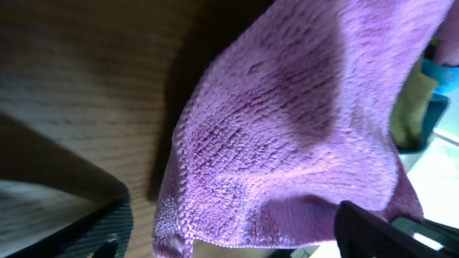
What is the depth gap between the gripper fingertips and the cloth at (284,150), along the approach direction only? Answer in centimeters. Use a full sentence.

Looking down the gripper's axis, the fingertips are behind the cloth at (284,150) by 2.1 centimeters.

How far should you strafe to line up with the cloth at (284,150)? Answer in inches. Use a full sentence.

The side-to-side move that centers the gripper on the cloth at (284,150) is 1.0 inches to the right.

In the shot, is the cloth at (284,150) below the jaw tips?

No.

